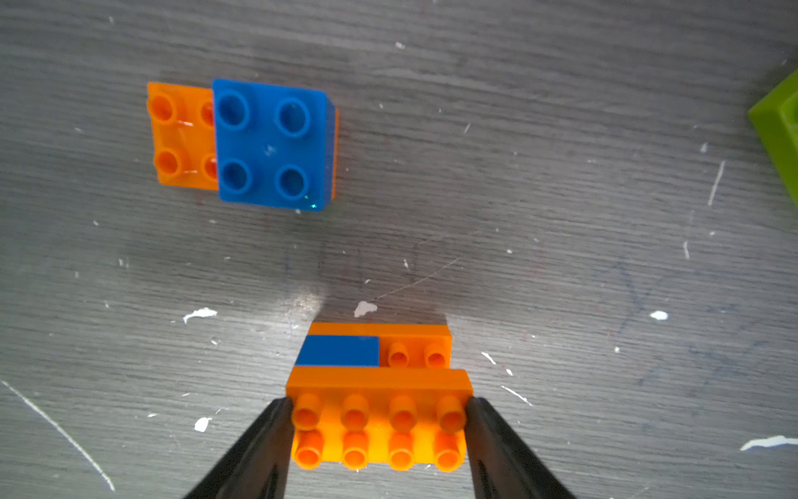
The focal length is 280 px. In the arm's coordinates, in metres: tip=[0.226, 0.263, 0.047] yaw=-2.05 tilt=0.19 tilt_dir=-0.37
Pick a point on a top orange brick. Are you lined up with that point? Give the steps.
Top orange brick: pixel (380, 436)
Spot straight below the gripper: (391, 410)
Error right in the image ~ -0.003 m
Error up in the image ~ -0.005 m
Image right, in the arm's axes = (cos(yaw), sin(yaw)) = (cos(-2.05), sin(-2.05)) = (-0.461, -0.887)
Image up, in the arm's axes = (-sin(yaw), cos(yaw)) = (0.887, -0.461)
Move = error right * image right + error up * image up = -0.003 * (-0.461, -0.887) + (-0.005) * (0.887, -0.461) = (-0.003, 0.005) m
New position = tip + move = (0.226, 0.263) + (-0.003, 0.005) = (0.223, 0.268) m
Length of the move = sqrt((-0.003)**2 + 0.005**2) = 0.006 m
Lined up (within 0.02 m)? 0.006 < 0.02, so yes
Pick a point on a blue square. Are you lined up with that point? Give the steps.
Blue square: pixel (269, 142)
Spot straight below the gripper: (391, 410)
Error right in the image ~ -0.035 m
Error up in the image ~ 0.080 m
Image right, in the arm's axes = (cos(yaw), sin(yaw)) = (cos(-2.05), sin(-2.05)) = (-0.461, -0.887)
Image up, in the arm's axes = (-sin(yaw), cos(yaw)) = (0.887, -0.461)
Move = error right * image right + error up * image up = -0.035 * (-0.461, -0.887) + 0.080 * (0.887, -0.461) = (0.087, -0.006) m
New position = tip + move = (0.226, 0.263) + (0.087, -0.006) = (0.313, 0.257) m
Length of the move = sqrt(0.087**2 + (-0.006)**2) = 0.087 m
Lined up (within 0.02 m)? 0.087 >= 0.02, so no
